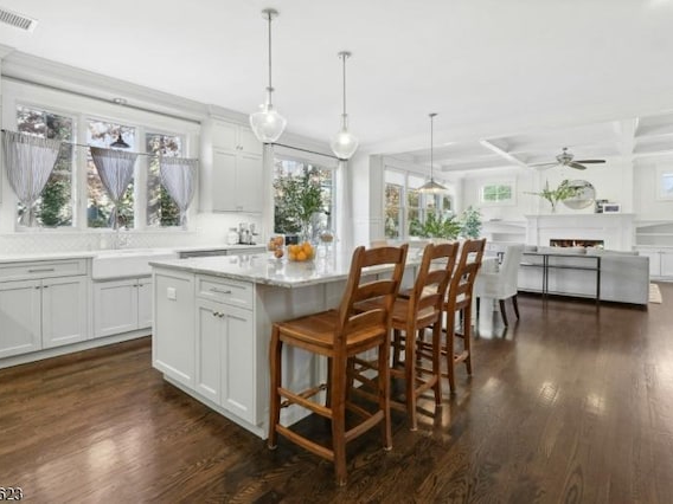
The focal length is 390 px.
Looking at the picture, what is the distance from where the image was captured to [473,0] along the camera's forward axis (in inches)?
110

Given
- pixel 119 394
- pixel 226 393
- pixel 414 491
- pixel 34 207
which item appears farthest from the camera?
pixel 34 207

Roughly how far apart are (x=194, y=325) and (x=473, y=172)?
979cm

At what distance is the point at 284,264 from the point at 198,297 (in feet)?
1.95

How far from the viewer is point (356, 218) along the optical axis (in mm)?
7792

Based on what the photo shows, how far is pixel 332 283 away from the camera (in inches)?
101

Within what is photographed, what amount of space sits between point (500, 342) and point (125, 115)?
4.82 m

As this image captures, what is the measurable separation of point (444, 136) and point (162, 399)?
18.0 feet

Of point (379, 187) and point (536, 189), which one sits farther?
point (536, 189)

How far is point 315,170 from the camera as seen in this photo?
731 centimetres

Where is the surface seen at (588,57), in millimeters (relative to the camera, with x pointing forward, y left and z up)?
(3639, -2334, 1806)

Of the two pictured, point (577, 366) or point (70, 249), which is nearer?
point (577, 366)

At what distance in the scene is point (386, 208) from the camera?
8.51 meters

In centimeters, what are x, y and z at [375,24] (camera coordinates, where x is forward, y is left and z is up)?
(308, -30, 179)

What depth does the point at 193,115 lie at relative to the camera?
5072 mm

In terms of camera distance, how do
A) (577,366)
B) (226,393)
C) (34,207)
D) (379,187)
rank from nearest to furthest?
(226,393) → (577,366) → (34,207) → (379,187)

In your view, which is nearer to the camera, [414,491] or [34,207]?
[414,491]

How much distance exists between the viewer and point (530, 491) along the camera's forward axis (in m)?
1.76

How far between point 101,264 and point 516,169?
9889mm

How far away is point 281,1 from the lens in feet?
9.17

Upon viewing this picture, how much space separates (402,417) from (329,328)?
862mm

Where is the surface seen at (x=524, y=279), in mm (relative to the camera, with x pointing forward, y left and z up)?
(6592, -3152, -467)

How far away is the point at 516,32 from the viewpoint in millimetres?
3212
